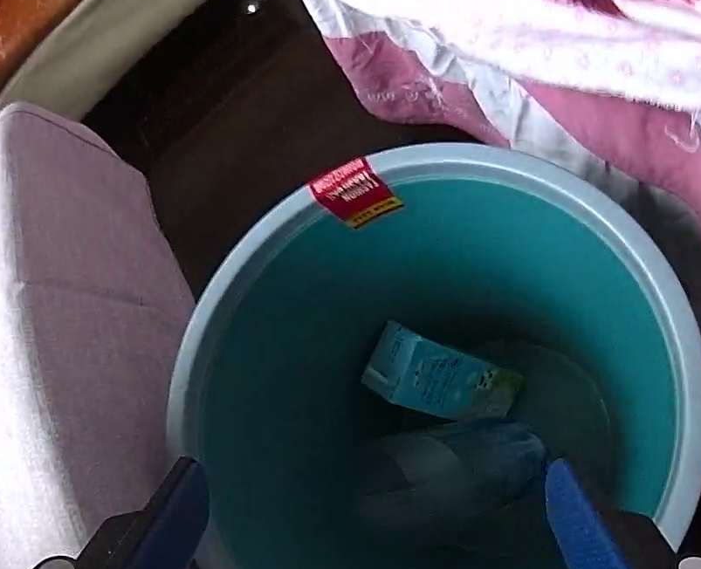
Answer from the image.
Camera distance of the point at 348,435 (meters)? The depth is 0.348 meters.
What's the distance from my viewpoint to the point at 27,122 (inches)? 15.5 inches from the camera.
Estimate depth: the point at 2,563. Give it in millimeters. 203 millimeters from the camera.
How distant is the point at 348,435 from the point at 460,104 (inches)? Estimated: 12.5 inches.
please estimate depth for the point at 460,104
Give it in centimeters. Roughly 48.0 centimeters.
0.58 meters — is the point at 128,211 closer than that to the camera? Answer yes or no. Yes.
